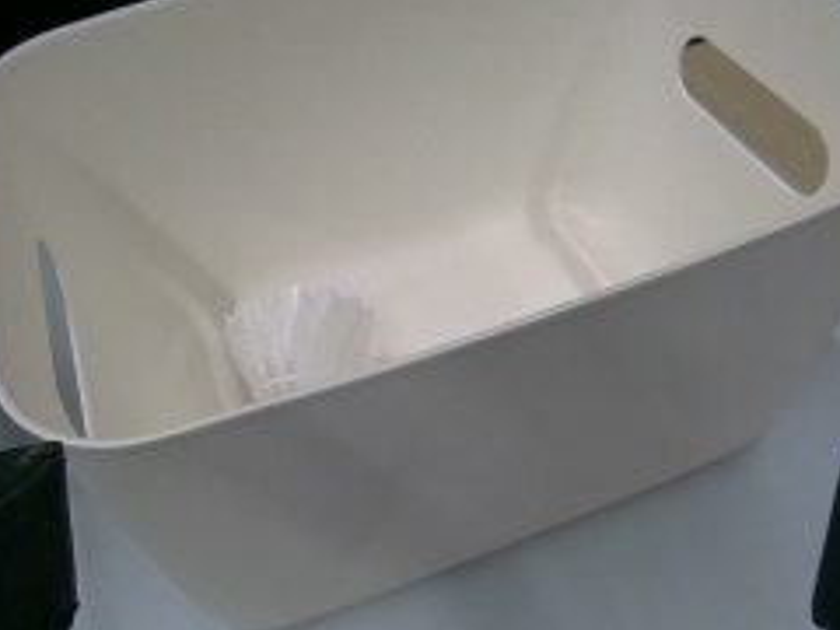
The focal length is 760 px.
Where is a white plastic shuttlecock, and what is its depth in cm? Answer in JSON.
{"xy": [299, 330], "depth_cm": 34.4}
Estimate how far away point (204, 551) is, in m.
0.206
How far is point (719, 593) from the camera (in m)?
0.275
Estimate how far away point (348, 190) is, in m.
0.350
